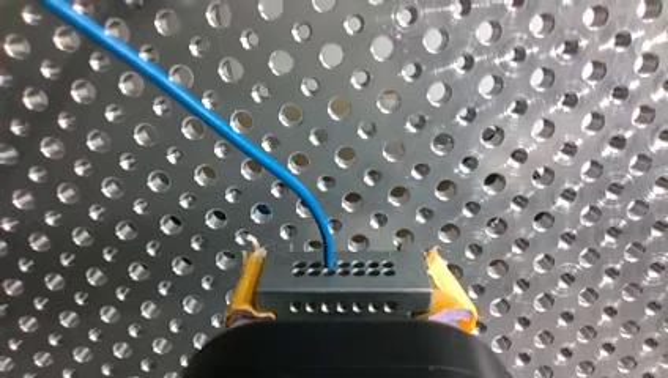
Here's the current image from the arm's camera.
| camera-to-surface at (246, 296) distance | 5 inches |
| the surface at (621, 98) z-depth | 7 inches |
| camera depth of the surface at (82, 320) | 9 inches |
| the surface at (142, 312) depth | 9 inches |
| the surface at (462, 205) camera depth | 8 inches |
